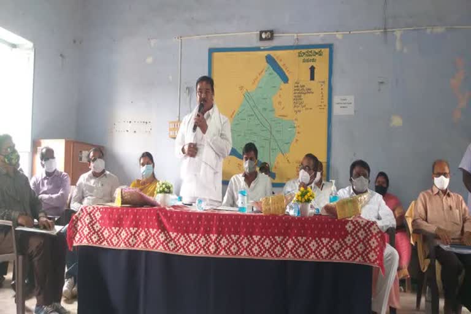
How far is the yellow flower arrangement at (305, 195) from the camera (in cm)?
234.9
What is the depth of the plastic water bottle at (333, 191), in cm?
288.5
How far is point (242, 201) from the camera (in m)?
2.676
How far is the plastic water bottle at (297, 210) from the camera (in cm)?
235.7
